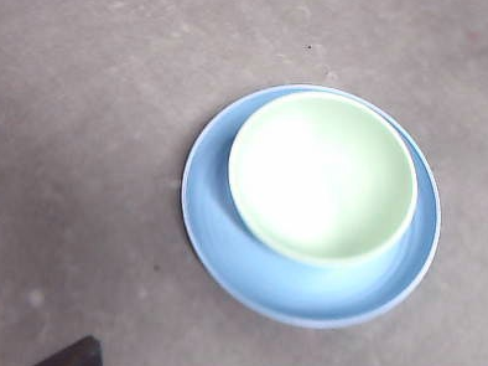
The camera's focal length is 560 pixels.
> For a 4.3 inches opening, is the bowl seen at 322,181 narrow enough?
no
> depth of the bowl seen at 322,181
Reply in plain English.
Along the camera's viewing axis, the bowl seen at 322,181 is 0.459 metres out.
